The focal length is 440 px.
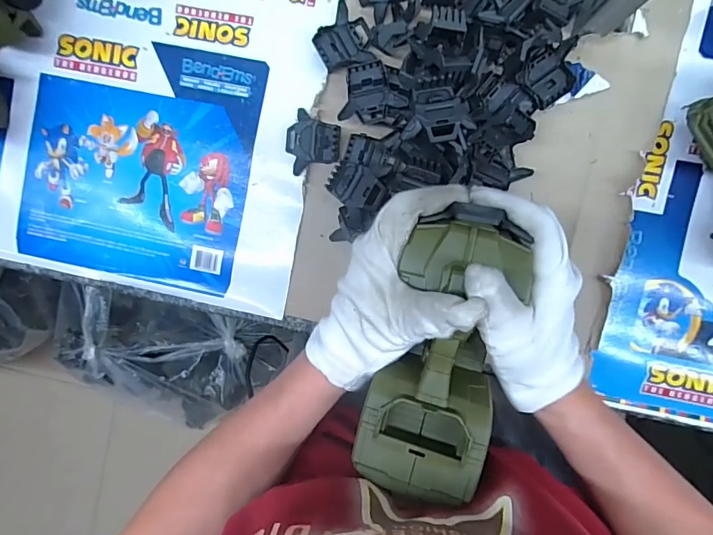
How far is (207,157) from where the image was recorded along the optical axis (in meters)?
0.47

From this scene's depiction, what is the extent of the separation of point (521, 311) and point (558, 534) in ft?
0.38

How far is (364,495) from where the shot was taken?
261mm

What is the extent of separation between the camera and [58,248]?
492mm

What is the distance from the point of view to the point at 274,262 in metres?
0.48

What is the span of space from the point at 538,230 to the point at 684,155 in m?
0.28

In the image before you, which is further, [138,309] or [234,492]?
[138,309]

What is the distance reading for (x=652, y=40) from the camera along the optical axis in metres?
0.43

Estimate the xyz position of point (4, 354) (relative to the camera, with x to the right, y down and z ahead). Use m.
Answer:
(-0.844, 0.210, 1.013)

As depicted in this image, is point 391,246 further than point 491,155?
No

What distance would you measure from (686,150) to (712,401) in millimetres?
254

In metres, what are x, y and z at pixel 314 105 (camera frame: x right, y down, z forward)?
(-0.045, -0.170, 0.456)

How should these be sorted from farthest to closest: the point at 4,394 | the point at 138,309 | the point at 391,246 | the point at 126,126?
the point at 4,394 > the point at 138,309 > the point at 126,126 > the point at 391,246

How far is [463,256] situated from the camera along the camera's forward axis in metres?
0.27

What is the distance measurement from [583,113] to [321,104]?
268mm

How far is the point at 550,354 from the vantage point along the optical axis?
0.27 meters

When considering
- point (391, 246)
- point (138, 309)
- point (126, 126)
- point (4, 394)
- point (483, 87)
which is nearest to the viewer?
point (391, 246)

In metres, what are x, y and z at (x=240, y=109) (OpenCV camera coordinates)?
(-0.126, -0.171, 0.467)

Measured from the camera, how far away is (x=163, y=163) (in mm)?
477

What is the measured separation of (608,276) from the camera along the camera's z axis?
1.458 feet

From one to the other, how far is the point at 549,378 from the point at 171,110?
0.45 meters

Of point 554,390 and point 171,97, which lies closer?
point 554,390

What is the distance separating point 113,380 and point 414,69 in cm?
94.1
